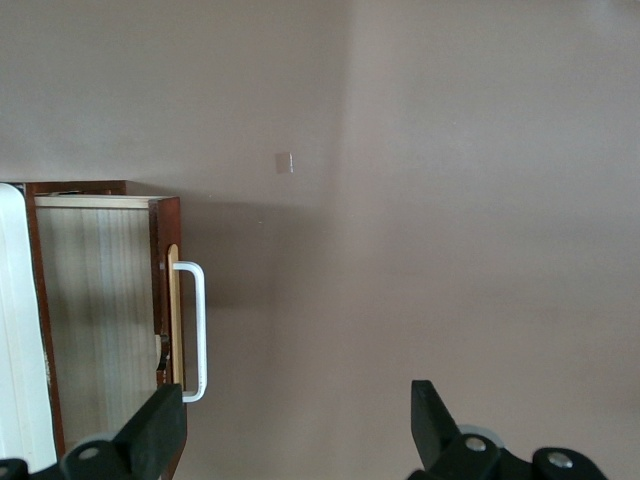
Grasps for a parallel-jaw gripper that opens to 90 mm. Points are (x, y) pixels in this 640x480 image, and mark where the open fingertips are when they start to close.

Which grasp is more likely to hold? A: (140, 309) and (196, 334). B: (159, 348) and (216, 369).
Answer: A

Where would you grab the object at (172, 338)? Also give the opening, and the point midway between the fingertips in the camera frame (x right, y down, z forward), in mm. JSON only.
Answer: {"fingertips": [[148, 291], [183, 292]], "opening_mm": 38, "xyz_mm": [-174, 51, 428]}

